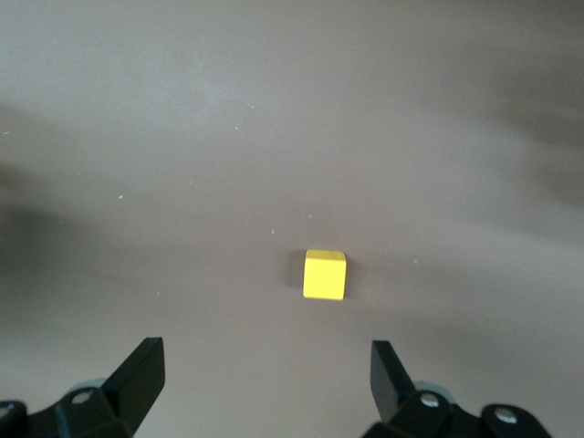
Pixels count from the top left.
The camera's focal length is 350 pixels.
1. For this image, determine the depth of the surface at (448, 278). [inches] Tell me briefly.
About 18 in.
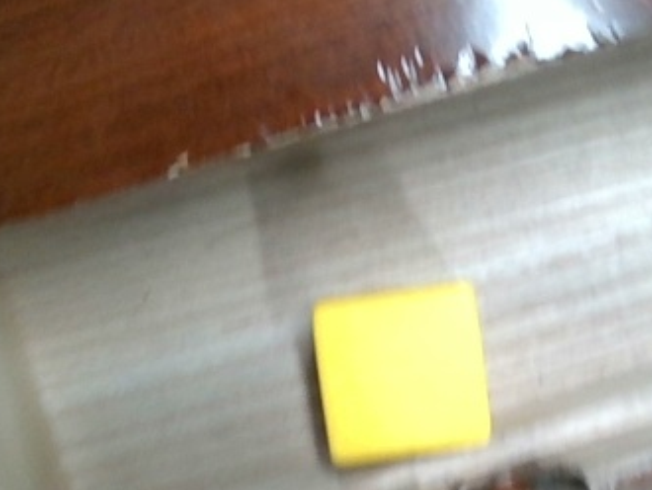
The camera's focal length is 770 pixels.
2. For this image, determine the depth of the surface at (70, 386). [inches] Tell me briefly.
About 11 in.
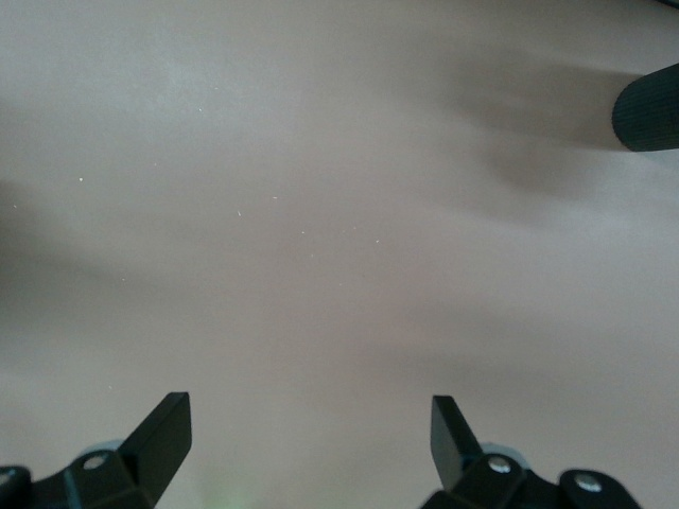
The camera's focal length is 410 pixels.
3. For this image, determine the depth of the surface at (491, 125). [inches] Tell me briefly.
About 21 in.
